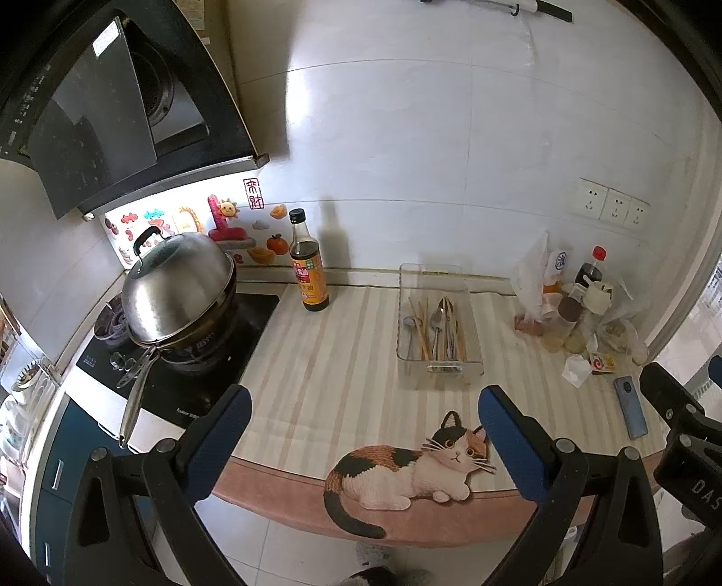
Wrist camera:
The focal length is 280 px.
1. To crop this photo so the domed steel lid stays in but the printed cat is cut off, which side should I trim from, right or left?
Right.
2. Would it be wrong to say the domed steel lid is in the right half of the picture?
Yes.
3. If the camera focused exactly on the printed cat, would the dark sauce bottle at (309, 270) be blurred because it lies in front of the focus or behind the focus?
Behind the focus.
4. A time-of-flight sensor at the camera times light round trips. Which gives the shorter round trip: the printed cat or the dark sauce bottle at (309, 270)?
The printed cat.
